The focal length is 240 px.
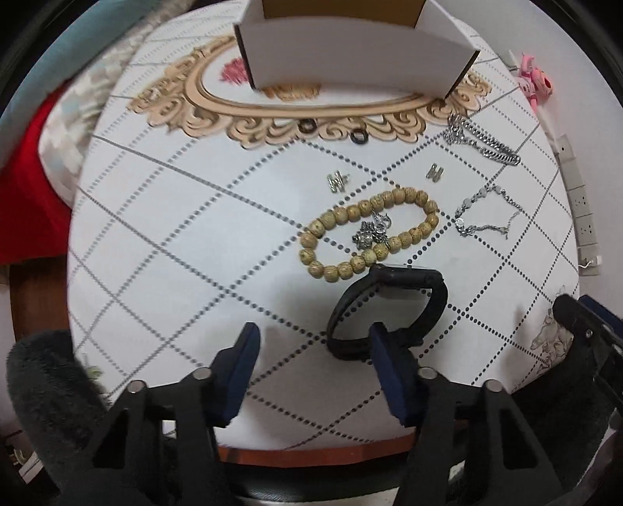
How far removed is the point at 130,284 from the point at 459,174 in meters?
0.266

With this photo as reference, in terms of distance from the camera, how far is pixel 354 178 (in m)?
0.150

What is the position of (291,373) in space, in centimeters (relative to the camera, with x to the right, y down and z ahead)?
(-1.4, 6.9, 14.0)

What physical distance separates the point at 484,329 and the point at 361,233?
0.122 metres

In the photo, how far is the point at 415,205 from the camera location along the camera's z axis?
14.8 centimetres

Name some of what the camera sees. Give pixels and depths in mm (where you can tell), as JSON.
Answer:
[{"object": "black watch", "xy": [386, 308], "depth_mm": 144}, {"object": "thick chain", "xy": [483, 140]}, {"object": "open white cardboard box", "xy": [351, 51]}, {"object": "wooden bead bracelet", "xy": [366, 232]}, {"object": "thin disc necklace", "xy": [487, 212]}]

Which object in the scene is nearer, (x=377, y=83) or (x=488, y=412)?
(x=488, y=412)

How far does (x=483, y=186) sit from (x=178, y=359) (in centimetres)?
26.7

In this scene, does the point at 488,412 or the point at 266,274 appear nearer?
the point at 488,412

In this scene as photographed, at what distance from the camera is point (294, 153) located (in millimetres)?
151

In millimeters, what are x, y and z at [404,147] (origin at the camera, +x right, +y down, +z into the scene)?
(68, -86, 152)

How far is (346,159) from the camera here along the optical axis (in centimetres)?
15.1

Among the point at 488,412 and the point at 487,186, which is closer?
the point at 488,412

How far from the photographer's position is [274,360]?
0.140m

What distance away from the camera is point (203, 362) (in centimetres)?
13.9

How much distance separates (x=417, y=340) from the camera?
0.424 feet

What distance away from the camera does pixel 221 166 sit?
0.150 m

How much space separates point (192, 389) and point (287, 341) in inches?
3.14
